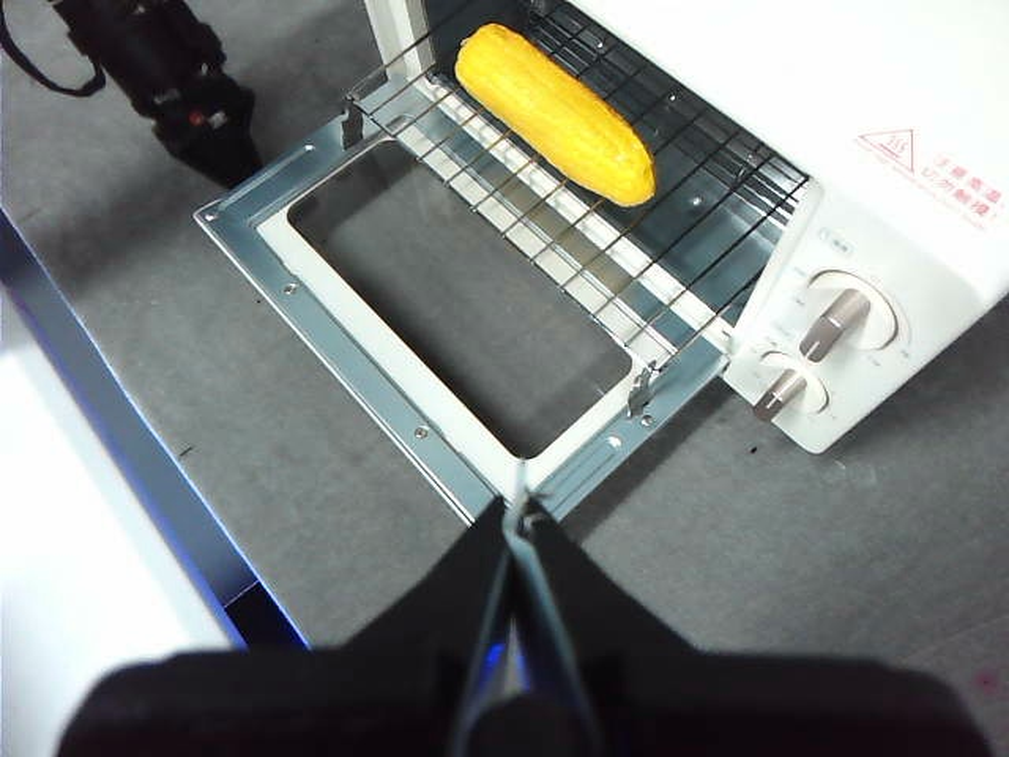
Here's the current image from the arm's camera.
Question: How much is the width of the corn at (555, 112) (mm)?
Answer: about 42 mm

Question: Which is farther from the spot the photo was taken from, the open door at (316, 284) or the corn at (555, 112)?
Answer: the open door

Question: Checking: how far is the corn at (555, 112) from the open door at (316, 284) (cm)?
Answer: about 17.0 cm

